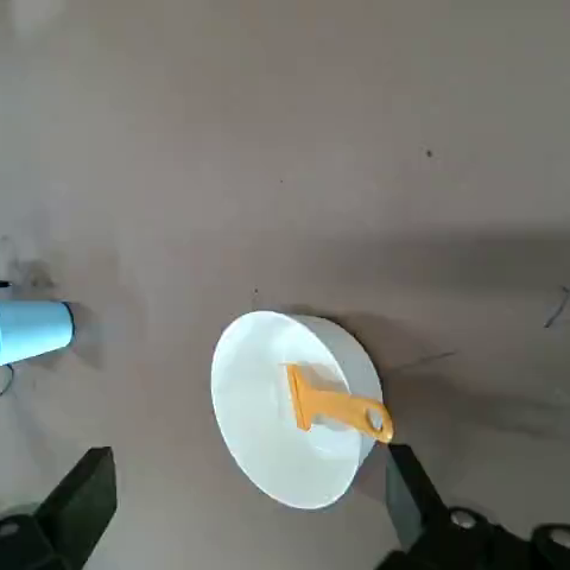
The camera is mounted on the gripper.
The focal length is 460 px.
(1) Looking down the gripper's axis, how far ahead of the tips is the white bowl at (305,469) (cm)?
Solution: 12.8 cm
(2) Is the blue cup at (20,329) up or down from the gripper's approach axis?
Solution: down
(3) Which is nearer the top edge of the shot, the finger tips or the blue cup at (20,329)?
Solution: the blue cup at (20,329)
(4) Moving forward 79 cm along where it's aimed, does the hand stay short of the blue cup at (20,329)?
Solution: no
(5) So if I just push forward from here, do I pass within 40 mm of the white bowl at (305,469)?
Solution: no
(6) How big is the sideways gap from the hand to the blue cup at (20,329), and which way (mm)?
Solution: 278 mm left
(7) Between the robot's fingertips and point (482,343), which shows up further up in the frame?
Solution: point (482,343)
